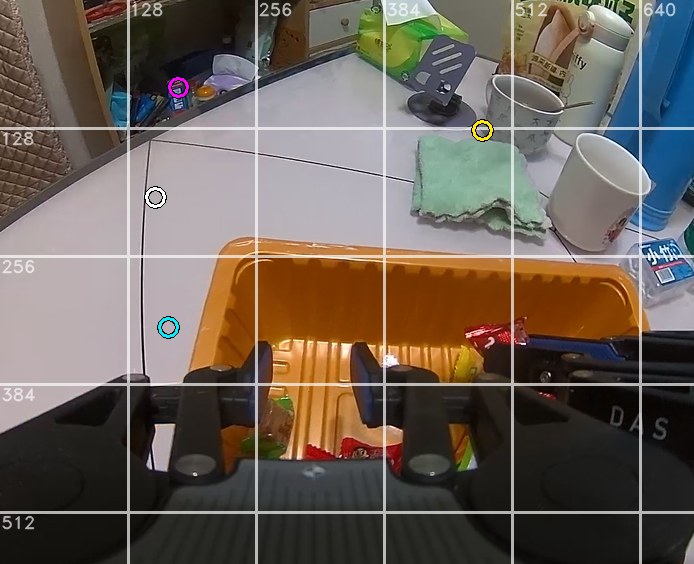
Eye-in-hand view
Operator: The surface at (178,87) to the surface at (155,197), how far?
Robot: 0.706 m
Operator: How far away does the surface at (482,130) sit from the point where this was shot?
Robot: 0.434 m
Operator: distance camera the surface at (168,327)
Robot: 0.255 m
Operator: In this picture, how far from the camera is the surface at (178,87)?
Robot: 0.848 m
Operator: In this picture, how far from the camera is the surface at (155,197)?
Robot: 0.326 m
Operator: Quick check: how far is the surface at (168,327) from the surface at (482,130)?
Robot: 0.398 m
